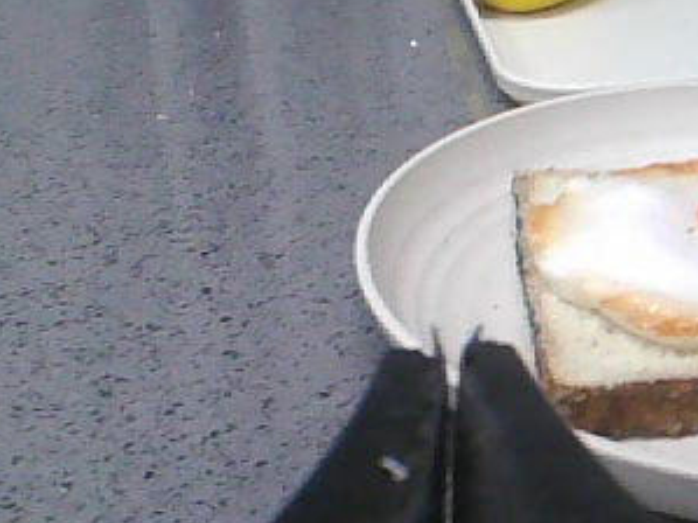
Query: Depth to point column 568, row 486, please.
1. 88 mm
2. 359 mm
3. 178 mm
Result: 1. 88 mm
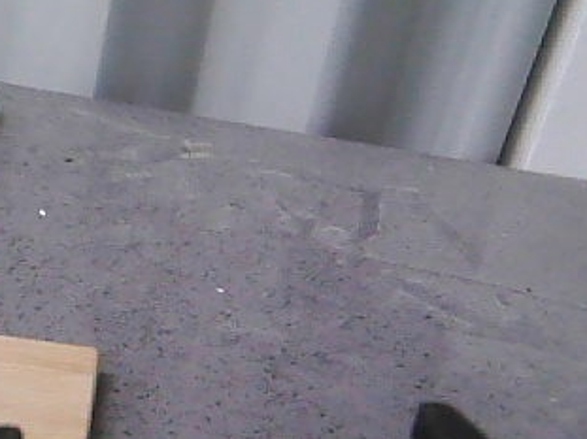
Query: Depth to point column 372, row 215, please.
1. 329 mm
2. 626 mm
Result: 2. 626 mm
